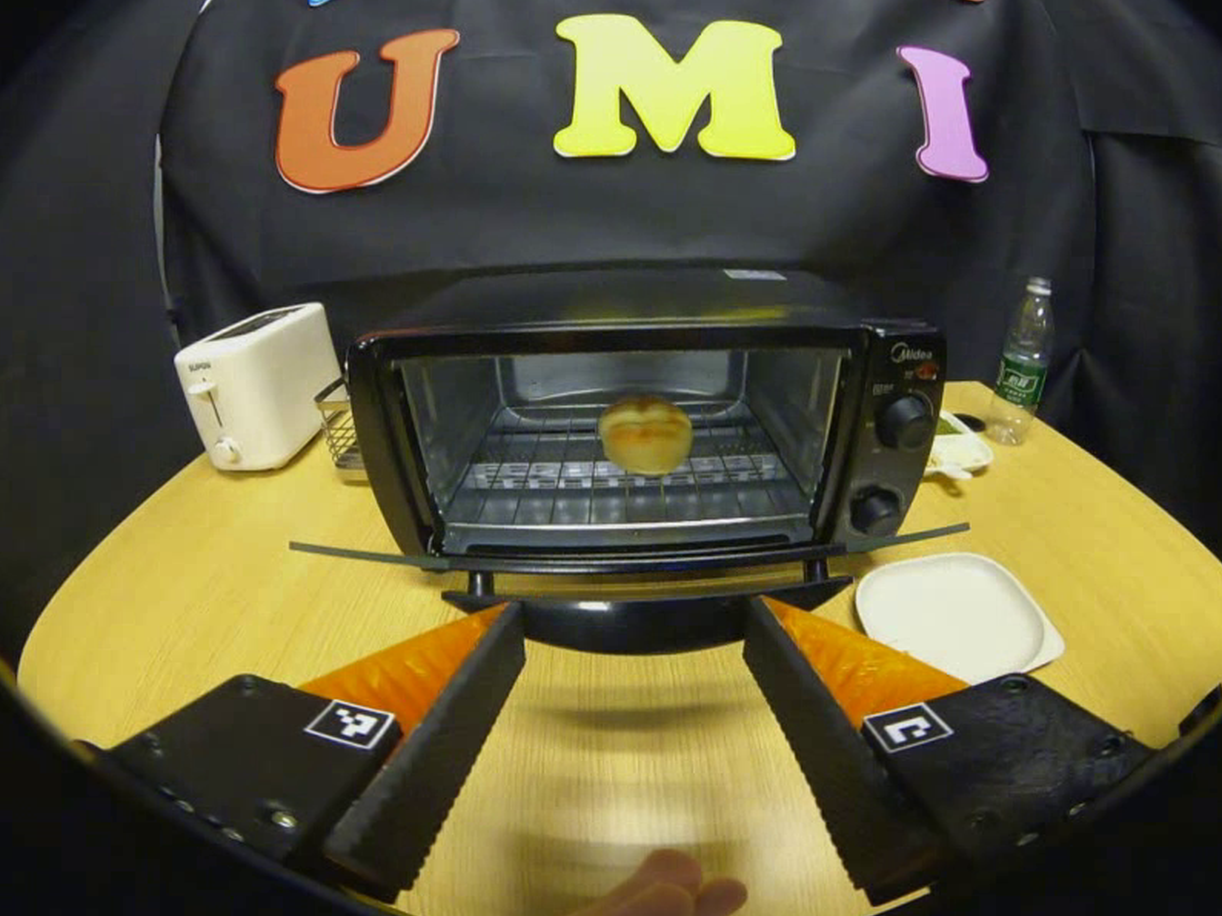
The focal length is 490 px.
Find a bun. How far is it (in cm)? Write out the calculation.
Pixel: (641, 428)
Edge pixels: (600, 435), (690, 435)
Span in pixels = 690 - 600 = 90 px
Actual span: about 6.0 cm
Depth = focal length * actual span / span in pixels = 490 * 6.0 / 90 = 32.7 cm
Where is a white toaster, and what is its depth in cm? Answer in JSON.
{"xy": [259, 371], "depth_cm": 36.6}
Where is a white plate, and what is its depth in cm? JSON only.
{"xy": [949, 609], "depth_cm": 24.9}
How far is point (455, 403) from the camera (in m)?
0.32
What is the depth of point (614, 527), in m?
0.30
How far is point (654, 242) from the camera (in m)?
0.59
